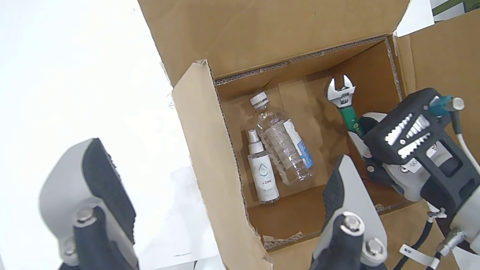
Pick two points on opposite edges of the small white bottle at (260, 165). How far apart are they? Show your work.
True size ≈ 13.9 cm
Endpoints: (251, 129), (270, 202)
Size in pixels = sqrt((270 - 251)^2 + (202 - 129)^2) = 75 px
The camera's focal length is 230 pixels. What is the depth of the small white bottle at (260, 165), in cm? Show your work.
Distance from the camera = focal length * true size / size in pixels = 230 * 13.9 / 75 = 42.6 cm
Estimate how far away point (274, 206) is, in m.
0.42
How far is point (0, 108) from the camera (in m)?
0.41
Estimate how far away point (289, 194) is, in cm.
45.3
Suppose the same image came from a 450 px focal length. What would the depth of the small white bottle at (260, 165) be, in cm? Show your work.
Distance from the camera = focal length * true size / size in pixels = 450 * 13.9 / 75 = 83.4 cm
